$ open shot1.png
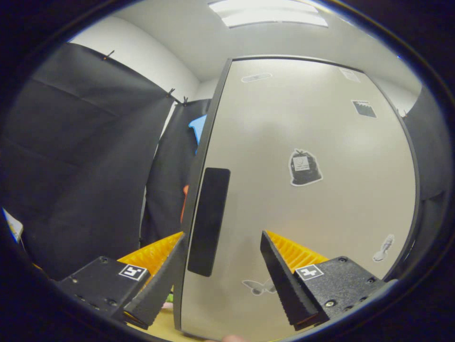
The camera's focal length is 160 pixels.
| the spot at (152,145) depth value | 0.62 m. |
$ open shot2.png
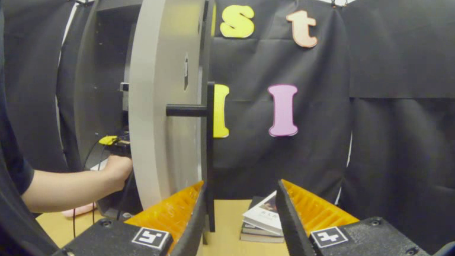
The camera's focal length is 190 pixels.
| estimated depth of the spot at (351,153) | 0.87 m. |
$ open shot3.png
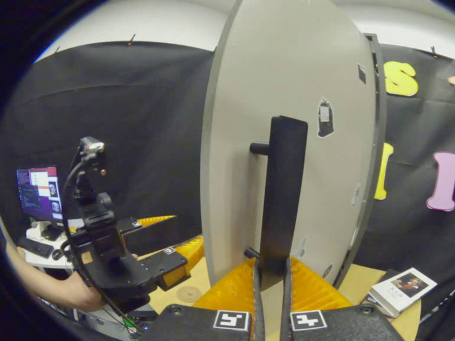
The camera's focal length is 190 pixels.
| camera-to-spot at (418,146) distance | 0.46 m. |
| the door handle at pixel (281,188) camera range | 0.10 m. |
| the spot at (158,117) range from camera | 0.71 m. |
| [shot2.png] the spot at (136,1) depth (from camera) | 0.41 m. |
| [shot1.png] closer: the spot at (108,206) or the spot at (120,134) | The spot at (108,206). |
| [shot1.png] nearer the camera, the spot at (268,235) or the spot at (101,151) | The spot at (268,235). |
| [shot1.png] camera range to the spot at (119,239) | 0.42 m. |
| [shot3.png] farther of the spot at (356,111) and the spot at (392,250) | The spot at (392,250). |
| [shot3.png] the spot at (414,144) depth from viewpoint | 0.47 m. |
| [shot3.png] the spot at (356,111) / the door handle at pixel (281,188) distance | 0.24 m. |
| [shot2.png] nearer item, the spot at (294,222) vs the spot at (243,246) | The spot at (294,222). |
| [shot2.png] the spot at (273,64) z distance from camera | 0.86 m. |
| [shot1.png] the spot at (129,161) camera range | 0.52 m. |
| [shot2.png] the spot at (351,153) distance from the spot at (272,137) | 0.48 m. |
